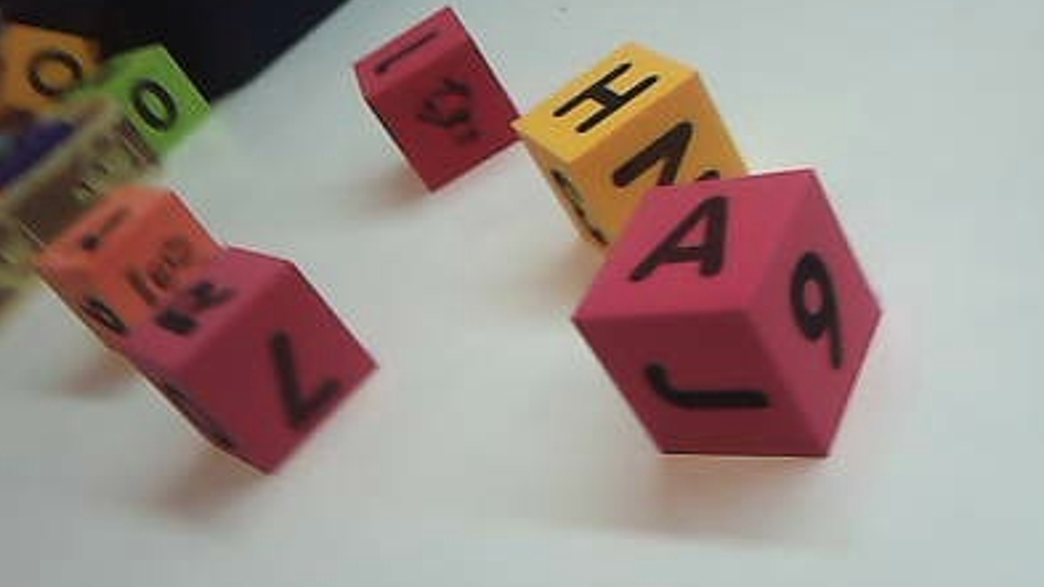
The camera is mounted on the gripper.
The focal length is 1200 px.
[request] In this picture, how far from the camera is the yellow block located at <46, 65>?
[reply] Maybe 74.5 centimeters.
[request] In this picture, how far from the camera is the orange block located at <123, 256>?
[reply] Maybe 49.4 centimeters.
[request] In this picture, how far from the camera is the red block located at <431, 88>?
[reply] Maybe 49.5 centimeters.
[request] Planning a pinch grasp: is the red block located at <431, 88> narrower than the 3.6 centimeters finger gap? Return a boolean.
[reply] False
